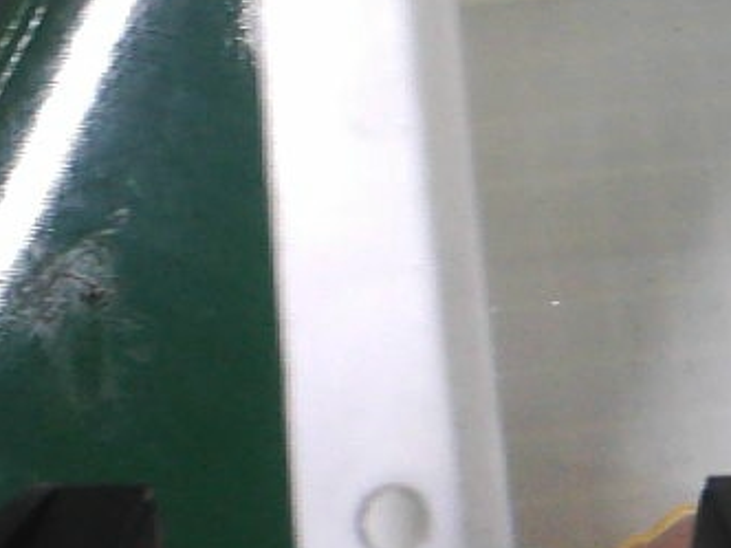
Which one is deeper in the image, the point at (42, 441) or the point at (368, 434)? The point at (42, 441)
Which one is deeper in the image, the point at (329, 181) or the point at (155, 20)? The point at (155, 20)
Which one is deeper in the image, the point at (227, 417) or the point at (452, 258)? The point at (227, 417)
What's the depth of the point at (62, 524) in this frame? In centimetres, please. 10.3 cm
